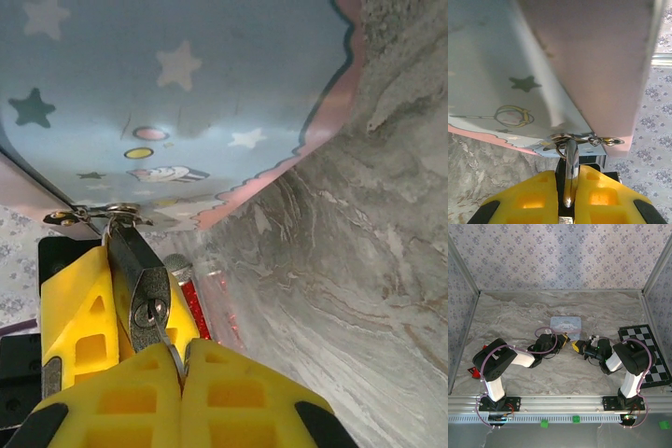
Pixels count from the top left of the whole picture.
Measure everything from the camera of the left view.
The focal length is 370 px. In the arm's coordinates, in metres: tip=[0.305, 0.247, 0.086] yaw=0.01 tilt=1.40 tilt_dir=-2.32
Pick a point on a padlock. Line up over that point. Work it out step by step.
Padlock: pixel (145, 292)
Going straight down, the gripper lands at: (422, 292)
Error right in the image ≈ -0.021 m
Error up in the image ≈ -0.011 m
Image right, in the arm's axes = (cos(yaw), sin(yaw)) = (cos(0.01), sin(0.01)) = (1.000, 0.010)
Image up, in the arm's axes = (-sin(yaw), cos(yaw)) = (-0.010, 1.000)
Move = error right · image right + error up · image up = -0.021 · (1.000, 0.010) + (-0.011) · (-0.010, 1.000) = (-0.021, -0.011) m
Target = tip + move = (0.305, 0.247) + (-0.021, -0.011) = (0.284, 0.236) m
Distance to move = √((-0.021)² + (-0.011)²) = 0.024 m
Lined up already (within 0.02 m)? 0.024 ≥ 0.02, so no
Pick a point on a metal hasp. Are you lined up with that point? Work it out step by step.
Metal hasp: pixel (106, 215)
Going straight down, the gripper lands at: (422, 292)
Error right in the image ≈ -0.050 m
Error up in the image ≈ -0.012 m (measured in the arm's xy plane; from this camera angle, the point appears above the landing spot)
Image right, in the arm's axes = (cos(yaw), sin(yaw)) = (cos(0.01), sin(0.01)) = (1.000, 0.010)
Image up, in the arm's axes = (-sin(yaw), cos(yaw)) = (-0.010, 1.000)
Move = error right · image right + error up · image up = -0.050 · (1.000, 0.010) + (-0.012) · (-0.010, 1.000) = (-0.050, -0.013) m
Target = tip + move = (0.305, 0.247) + (-0.050, -0.013) = (0.255, 0.234) m
Distance to move = √((-0.050)² + (-0.013)²) = 0.052 m
Lined up (within 0.02 m)? 0.052 ≥ 0.02, so no
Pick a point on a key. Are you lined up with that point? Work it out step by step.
Key: pixel (161, 331)
Going straight down, the gripper lands at: (422, 292)
Error right in the image ≈ -0.010 m
Error up in the image ≈ -0.022 m
Image right, in the arm's axes = (cos(yaw), sin(yaw)) = (cos(0.01), sin(0.01)) = (1.000, 0.010)
Image up, in the arm's axes = (-sin(yaw), cos(yaw)) = (-0.010, 1.000)
Move = error right · image right + error up · image up = -0.010 · (1.000, 0.010) + (-0.022) · (-0.010, 1.000) = (-0.010, -0.022) m
Target = tip + move = (0.305, 0.247) + (-0.010, -0.022) = (0.295, 0.225) m
Distance to move = √((-0.010)² + (-0.022)²) = 0.024 m
Lined up (within 0.02 m)? 0.024 ≥ 0.02, so no
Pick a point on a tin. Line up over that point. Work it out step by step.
Tin: pixel (158, 84)
Going straight down, the gripper lands at: (422, 292)
Error right in the image ≈ -0.041 m
Error up in the image ≈ 0.053 m
Image right, in the arm's axes = (cos(yaw), sin(yaw)) = (cos(0.01), sin(0.01)) = (1.000, 0.010)
Image up, in the arm's axes = (-sin(yaw), cos(yaw)) = (-0.010, 1.000)
Move = error right · image right + error up · image up = -0.041 · (1.000, 0.010) + 0.053 · (-0.010, 1.000) = (-0.042, 0.053) m
Target = tip + move = (0.305, 0.247) + (-0.042, 0.053) = (0.263, 0.300) m
Distance to move = √((-0.042)² + 0.053²) = 0.068 m
Lined up already (within 0.02 m)? 0.068 ≥ 0.02, so no
